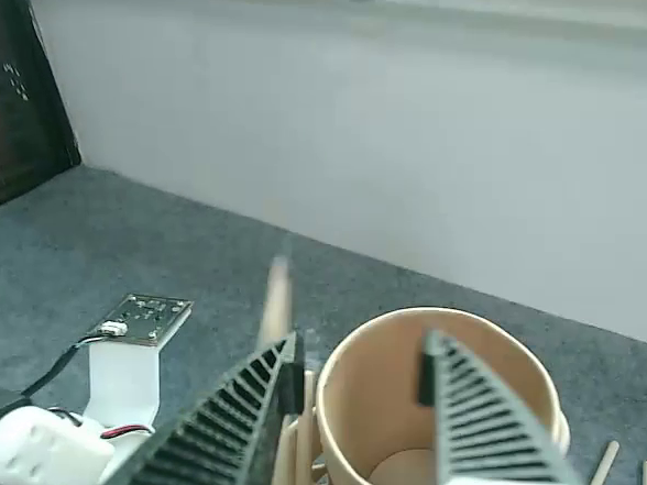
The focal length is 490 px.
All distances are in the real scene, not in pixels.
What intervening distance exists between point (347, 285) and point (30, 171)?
18.85 inches

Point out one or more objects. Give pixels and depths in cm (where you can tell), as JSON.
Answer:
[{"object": "cup", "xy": [423, 423]}, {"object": "pale wall", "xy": [423, 127], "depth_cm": 42.6}]

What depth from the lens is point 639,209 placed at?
1.204 feet

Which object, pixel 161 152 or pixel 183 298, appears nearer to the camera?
pixel 183 298

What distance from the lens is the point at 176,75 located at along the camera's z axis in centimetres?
55.3

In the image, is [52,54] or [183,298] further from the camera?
[52,54]

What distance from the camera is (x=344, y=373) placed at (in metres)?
0.188

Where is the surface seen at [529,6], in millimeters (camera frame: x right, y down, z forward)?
(133, -152, 317)

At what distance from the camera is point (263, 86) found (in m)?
0.497

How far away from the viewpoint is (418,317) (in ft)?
0.636

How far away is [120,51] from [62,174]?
0.245m

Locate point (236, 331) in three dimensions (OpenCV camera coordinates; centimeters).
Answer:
(-7.9, 8.1, 45.4)

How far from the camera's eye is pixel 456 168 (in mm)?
431

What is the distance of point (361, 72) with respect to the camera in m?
0.431

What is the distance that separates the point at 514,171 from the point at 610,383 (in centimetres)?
18.7

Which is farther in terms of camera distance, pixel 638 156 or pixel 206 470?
pixel 638 156

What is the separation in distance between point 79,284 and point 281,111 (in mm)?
271

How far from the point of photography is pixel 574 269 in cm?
42.0
